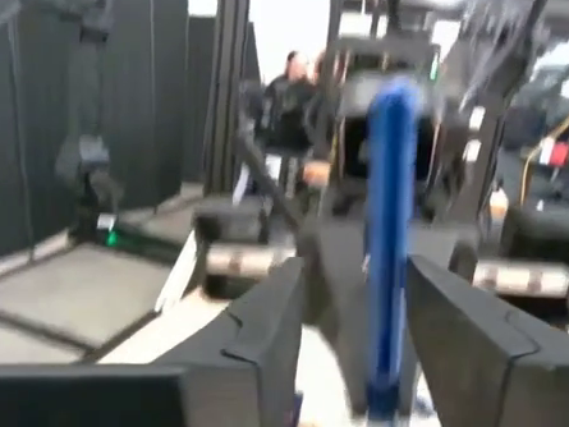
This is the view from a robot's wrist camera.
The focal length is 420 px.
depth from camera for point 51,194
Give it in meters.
Roughly 2.649 m.
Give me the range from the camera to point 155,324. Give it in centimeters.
The camera is 53.9 cm from point 155,324.
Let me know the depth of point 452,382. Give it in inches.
Point 452,382 sits about 3.2 in away.
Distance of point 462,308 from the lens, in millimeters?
I'd say 76 mm.
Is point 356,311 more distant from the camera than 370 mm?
No
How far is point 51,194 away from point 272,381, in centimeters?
Around 294.0 cm.
